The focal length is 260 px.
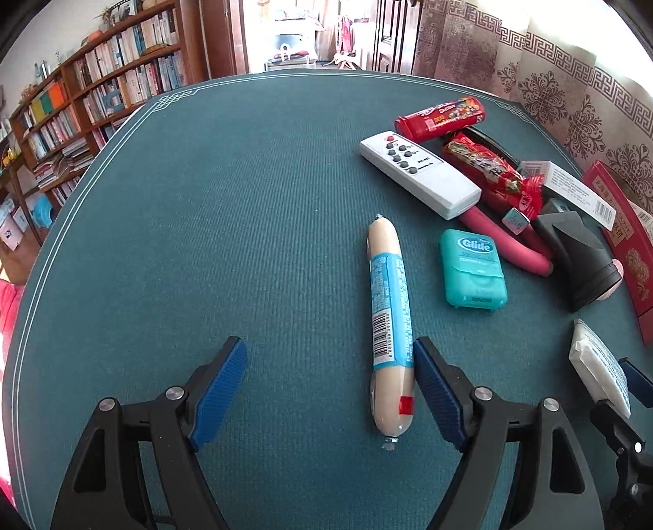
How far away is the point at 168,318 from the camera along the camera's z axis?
0.418 feet

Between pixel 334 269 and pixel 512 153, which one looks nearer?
pixel 334 269

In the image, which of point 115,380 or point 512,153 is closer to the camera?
point 115,380

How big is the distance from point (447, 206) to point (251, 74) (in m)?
0.420

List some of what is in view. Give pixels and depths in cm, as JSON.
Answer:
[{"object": "red snack packet", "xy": [488, 165], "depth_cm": 14.5}, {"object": "sausage stick", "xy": [389, 323], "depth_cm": 11.4}, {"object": "pink curved handle", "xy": [507, 243], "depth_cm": 14.5}]

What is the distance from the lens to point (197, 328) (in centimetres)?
12.6

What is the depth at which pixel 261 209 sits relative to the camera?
0.174m

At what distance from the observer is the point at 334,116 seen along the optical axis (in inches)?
9.98

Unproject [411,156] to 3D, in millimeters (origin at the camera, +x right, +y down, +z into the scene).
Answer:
(65, -83, 178)

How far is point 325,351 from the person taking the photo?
0.121 metres

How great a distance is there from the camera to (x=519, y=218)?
13.7 centimetres

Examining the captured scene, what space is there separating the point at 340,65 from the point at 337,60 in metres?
0.132

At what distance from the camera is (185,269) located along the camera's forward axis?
14.6cm

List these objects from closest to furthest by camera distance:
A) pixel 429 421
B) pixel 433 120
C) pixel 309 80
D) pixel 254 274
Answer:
pixel 429 421 → pixel 254 274 → pixel 433 120 → pixel 309 80

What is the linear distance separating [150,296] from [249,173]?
0.121 m

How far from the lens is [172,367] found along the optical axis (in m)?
0.112

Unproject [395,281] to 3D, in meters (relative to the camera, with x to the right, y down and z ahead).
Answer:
(0.035, 0.008, 0.126)

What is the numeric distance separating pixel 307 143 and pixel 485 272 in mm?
182
